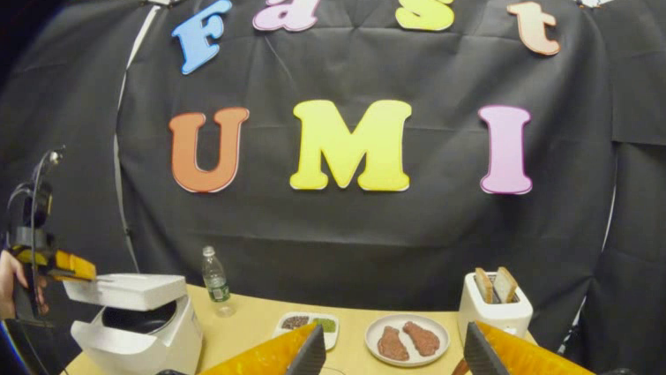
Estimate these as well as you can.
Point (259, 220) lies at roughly eight hundred forty millimetres from the camera.
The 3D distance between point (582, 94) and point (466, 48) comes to four hundred forty-nine millimetres.
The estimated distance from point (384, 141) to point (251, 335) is six hundred eighty millimetres.
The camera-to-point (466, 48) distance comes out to seven hundred thirty-two millimetres.
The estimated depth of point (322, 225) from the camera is eight hundred twelve millimetres.
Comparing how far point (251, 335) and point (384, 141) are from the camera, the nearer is point (251, 335).
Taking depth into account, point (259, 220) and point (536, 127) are nine hundred three millimetres apart.
